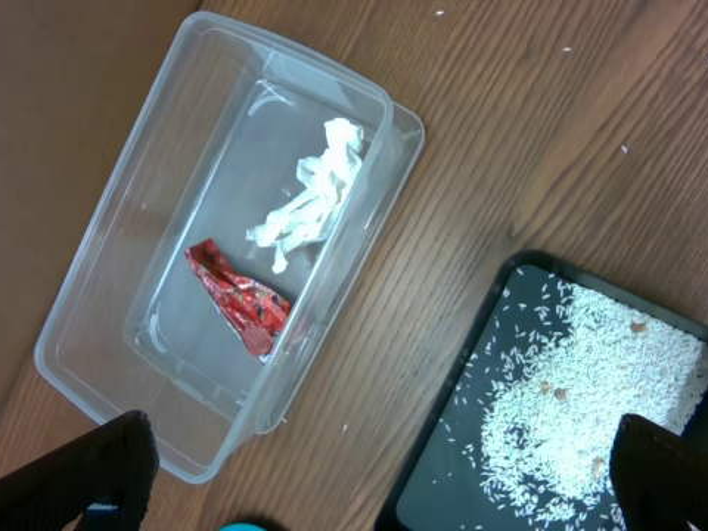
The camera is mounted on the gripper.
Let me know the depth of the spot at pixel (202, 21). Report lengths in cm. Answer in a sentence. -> The camera is separated from the spot at pixel (202, 21) by 37.0 cm.
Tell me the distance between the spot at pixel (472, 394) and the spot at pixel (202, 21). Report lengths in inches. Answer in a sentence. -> Measured in 3D, the distance from the spot at pixel (472, 394) to the spot at pixel (202, 21) is 14.5 in.
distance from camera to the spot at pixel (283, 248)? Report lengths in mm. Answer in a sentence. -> Looking through the camera, the spot at pixel (283, 248) is about 396 mm away.
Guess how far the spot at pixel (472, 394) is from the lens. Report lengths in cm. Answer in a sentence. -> The spot at pixel (472, 394) has a depth from the camera of 39.9 cm.
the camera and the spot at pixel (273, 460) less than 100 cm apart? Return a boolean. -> true
